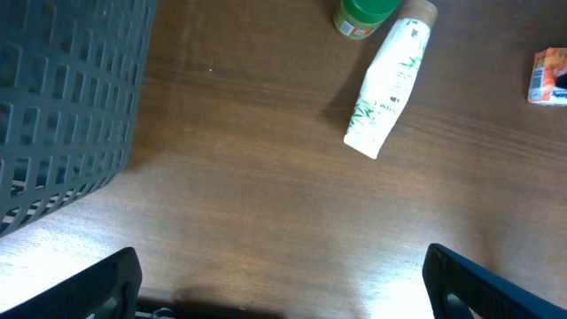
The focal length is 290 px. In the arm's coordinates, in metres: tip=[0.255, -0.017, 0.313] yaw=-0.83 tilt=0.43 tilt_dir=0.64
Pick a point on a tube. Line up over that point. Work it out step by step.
Tube: at (394, 66)
Spot straight below the gripper: (274, 177)
Error right in the picture ≈ 0.162 m
Error up in the picture ≈ 0.153 m
Picture right, in the arm's axes = (cos(yaw), sin(yaw)) = (cos(-0.83), sin(-0.83)) = (0.675, -0.738)
Picture up, in the arm's axes = (-sin(yaw), cos(yaw)) = (0.738, 0.675)
Move = error right * picture right + error up * picture up = 0.162 * (0.675, -0.738) + 0.153 * (0.738, 0.675) = (0.222, -0.016) m
Target = tip + move = (0.255, -0.017) + (0.222, -0.016) = (0.477, -0.033) m
Distance to move = sqrt(0.222^2 + (-0.016)^2) = 0.223 m
Already lined up (within 0.02 m)? 0.223 >= 0.02, so no
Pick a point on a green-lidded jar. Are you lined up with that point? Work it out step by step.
Green-lidded jar: at (361, 14)
Spot straight below the gripper: (274, 177)
Error right in the picture ≈ 0.103 m
Error up in the picture ≈ 0.203 m
Picture right, in the arm's axes = (cos(yaw), sin(yaw)) = (cos(-0.83), sin(-0.83)) = (0.675, -0.738)
Picture up, in the arm's axes = (-sin(yaw), cos(yaw)) = (0.738, 0.675)
Move = error right * picture right + error up * picture up = 0.103 * (0.675, -0.738) + 0.203 * (0.738, 0.675) = (0.219, 0.061) m
Target = tip + move = (0.255, -0.017) + (0.219, 0.061) = (0.474, 0.044) m
Distance to move = sqrt(0.219^2 + 0.061^2) = 0.227 m
Lined up (within 0.02 m)? 0.227 >= 0.02, so no
